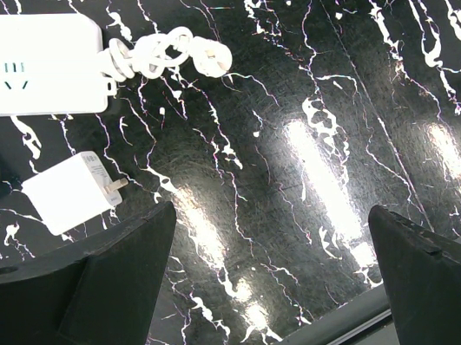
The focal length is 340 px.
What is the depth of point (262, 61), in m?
0.32
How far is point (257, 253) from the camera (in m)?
0.33
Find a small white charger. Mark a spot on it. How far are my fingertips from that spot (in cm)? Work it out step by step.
Where the fingertips would meet: pixel (273, 213), depth ~ 14.9 cm
Small white charger: pixel (74, 192), depth ~ 28.5 cm
Ahead = object depth - fingertip depth = 28.5 - 14.9 = 13.6 cm
Right of the fingertips ~ -17.0 cm
Down from the fingertips ~ 0.0 cm
Straight-line distance = sqrt(ahead**2 + right**2 + down**2) = sqrt(13.6**2 + (-17.0)**2 + 0.0**2) = 21.8 cm
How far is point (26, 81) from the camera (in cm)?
27.4
